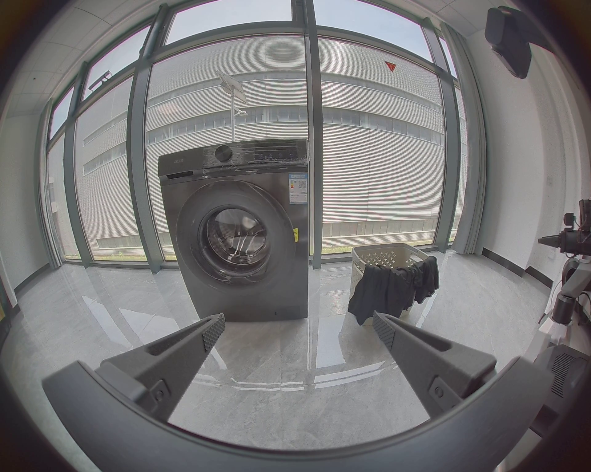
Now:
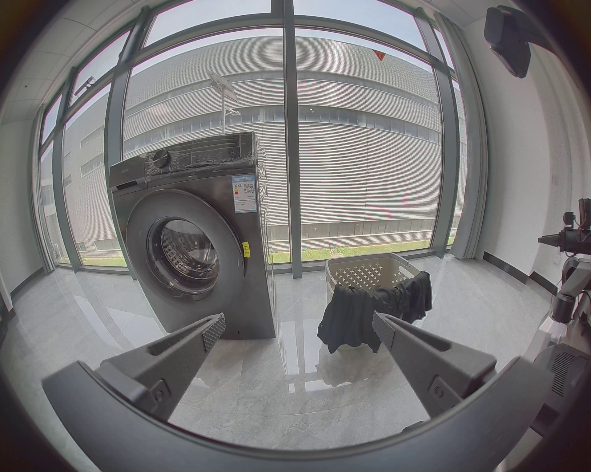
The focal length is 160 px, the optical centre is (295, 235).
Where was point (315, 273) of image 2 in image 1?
[331, 264]
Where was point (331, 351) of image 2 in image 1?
[360, 323]
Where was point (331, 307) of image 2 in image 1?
[361, 282]
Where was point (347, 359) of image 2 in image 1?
[371, 333]
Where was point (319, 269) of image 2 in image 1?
[333, 261]
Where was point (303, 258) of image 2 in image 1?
[320, 251]
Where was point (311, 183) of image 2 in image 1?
[330, 183]
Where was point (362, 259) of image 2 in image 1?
[380, 248]
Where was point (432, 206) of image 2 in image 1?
[434, 207]
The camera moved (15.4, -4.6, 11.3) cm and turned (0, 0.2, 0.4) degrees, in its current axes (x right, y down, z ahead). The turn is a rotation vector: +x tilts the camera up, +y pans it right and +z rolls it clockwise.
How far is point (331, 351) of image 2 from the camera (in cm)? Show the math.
Match in image 1: (360, 323)
Lens distortion: too large to triangulate
Depth by eye ≈ 51.2 cm
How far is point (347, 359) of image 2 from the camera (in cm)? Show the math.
Match in image 1: (371, 333)
Lens distortion: too large to triangulate
Depth by eye ≈ 55.0 cm
